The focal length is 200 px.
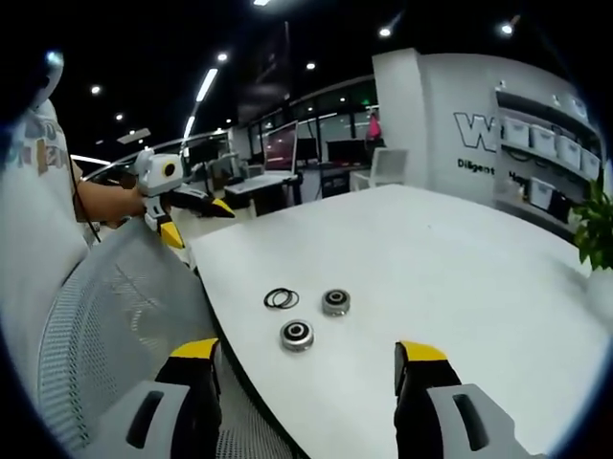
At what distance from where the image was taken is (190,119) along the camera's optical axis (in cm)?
303.8

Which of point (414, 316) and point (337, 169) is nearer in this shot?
point (414, 316)

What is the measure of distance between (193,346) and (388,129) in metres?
2.546

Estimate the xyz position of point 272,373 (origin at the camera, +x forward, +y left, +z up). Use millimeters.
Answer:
(195, 42, -150)

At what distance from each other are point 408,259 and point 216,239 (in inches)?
19.71

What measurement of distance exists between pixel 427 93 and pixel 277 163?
6.386 ft

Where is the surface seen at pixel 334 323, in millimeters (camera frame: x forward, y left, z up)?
(261, -35, -111)

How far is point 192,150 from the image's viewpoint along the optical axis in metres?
2.613

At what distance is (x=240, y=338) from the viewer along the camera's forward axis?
0.243m

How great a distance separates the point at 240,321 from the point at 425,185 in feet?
7.280

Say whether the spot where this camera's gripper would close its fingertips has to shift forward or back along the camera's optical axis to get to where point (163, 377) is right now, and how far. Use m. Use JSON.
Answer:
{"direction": "back", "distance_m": 0.048}

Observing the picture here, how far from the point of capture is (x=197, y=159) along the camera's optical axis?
2.708 metres

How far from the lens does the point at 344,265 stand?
38.8cm

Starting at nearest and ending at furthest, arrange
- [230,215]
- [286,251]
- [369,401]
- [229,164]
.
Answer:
1. [369,401]
2. [230,215]
3. [286,251]
4. [229,164]

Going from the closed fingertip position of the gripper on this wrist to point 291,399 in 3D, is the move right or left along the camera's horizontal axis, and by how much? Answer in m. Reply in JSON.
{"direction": "left", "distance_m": 0.022}

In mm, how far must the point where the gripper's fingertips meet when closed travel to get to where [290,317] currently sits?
161

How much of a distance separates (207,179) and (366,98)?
3.023 metres

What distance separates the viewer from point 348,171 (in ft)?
6.991

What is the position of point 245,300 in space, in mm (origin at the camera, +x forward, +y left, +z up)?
(313, 104, -96)

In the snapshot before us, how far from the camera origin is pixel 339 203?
2.522ft

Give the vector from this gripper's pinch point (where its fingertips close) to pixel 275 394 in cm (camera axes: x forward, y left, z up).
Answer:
(4.5, 4.0, -10.1)

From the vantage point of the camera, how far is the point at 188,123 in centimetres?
316.7

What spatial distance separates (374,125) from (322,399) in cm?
268.6

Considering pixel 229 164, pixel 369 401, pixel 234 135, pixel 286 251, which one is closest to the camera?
pixel 369 401

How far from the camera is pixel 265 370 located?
0.198 m

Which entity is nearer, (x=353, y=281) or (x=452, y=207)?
(x=353, y=281)

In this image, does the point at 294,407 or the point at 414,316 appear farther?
the point at 414,316
